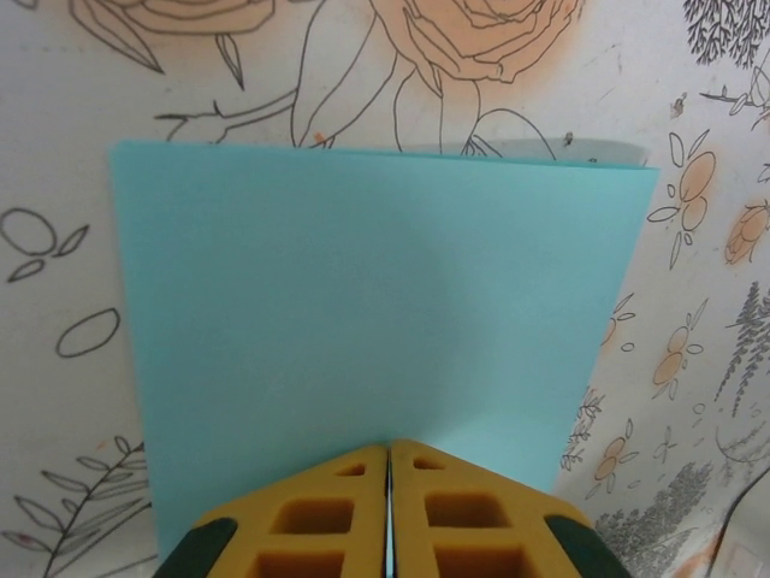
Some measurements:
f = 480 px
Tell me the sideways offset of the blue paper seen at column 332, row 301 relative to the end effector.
left 0.009 m
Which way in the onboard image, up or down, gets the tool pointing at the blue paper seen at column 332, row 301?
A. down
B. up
B
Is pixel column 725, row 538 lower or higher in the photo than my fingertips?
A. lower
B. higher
A
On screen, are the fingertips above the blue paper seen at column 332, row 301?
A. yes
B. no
B
